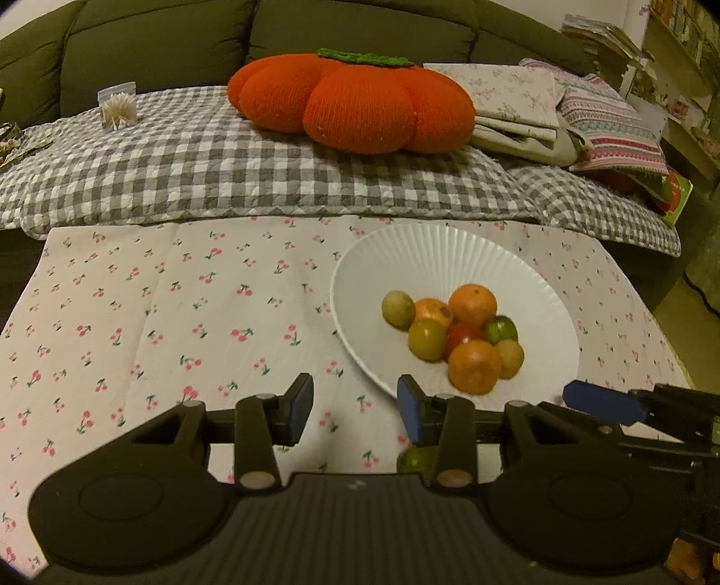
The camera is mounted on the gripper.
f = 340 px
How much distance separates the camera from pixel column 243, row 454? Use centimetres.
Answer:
roughly 7.0 centimetres
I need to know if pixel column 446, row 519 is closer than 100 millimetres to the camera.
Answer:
yes
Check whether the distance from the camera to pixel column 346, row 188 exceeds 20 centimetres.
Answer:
yes
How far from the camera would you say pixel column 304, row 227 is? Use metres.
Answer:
roughly 0.353 metres
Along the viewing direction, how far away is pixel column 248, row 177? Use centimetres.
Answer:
roughly 34.4 centimetres
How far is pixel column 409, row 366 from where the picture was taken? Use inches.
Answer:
roughly 9.0 inches
